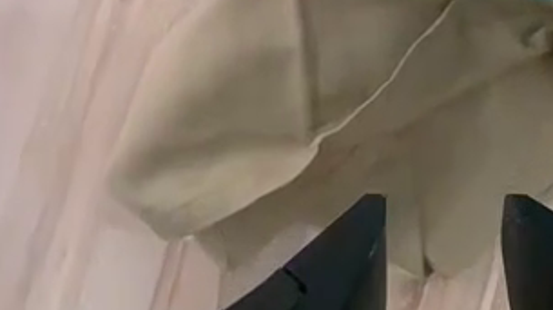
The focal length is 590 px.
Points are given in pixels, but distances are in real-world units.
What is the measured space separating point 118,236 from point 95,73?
8.2 cm

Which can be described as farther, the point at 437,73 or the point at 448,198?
the point at 448,198

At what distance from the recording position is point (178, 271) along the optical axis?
32.1 cm

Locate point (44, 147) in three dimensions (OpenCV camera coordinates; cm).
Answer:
(-10.8, -0.4, 31.1)

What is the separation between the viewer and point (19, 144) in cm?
31.0

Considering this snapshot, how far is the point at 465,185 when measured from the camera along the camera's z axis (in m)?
0.33

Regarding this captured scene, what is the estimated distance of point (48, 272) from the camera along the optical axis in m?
0.32

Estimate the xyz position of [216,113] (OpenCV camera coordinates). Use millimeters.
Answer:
(-25, -19, 273)

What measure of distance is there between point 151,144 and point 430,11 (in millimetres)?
159

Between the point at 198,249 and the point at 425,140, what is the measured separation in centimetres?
13.4

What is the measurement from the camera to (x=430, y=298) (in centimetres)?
33.5

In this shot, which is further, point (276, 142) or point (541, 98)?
point (541, 98)

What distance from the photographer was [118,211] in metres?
0.32

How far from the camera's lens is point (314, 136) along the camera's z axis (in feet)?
0.91

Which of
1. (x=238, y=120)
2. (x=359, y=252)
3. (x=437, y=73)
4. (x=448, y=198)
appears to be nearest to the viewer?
(x=359, y=252)

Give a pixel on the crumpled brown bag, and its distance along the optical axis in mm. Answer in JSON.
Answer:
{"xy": [379, 100], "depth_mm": 291}

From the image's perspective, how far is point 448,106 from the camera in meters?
0.32

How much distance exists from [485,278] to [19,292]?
244 mm
